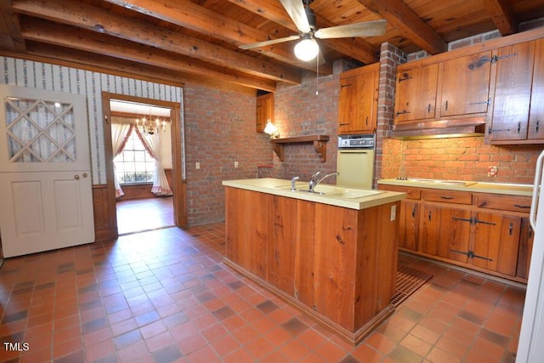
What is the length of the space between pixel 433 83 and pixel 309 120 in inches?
73.9

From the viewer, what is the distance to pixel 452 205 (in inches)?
106

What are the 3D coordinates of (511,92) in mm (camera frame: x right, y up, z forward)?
(2408, 898, 2467)

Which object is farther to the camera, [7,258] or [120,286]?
[7,258]

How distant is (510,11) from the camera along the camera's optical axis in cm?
238

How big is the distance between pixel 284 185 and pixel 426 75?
2.32 metres

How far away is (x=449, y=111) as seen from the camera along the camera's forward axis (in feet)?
9.40

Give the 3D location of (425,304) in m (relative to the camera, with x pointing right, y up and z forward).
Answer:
(1.32, -1.06, 2.12)

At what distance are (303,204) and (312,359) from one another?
1021mm

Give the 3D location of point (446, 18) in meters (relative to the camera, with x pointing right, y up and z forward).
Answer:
(1.88, 1.76, 2.64)

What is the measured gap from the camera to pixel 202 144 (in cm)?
448

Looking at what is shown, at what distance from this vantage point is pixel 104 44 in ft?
9.88

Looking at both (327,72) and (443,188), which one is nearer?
(443,188)

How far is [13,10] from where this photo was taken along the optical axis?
216cm

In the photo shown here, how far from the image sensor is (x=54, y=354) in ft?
5.11

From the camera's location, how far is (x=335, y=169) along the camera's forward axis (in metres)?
3.97

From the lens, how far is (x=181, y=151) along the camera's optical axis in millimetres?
4223

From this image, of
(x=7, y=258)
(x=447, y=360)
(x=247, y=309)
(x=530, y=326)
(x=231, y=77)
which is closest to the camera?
(x=530, y=326)

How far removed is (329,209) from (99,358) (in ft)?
5.80

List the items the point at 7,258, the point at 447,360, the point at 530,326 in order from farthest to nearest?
the point at 7,258
the point at 447,360
the point at 530,326

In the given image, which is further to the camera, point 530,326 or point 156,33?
point 156,33

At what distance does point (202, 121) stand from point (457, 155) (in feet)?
12.9

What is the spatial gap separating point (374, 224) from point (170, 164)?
730 centimetres
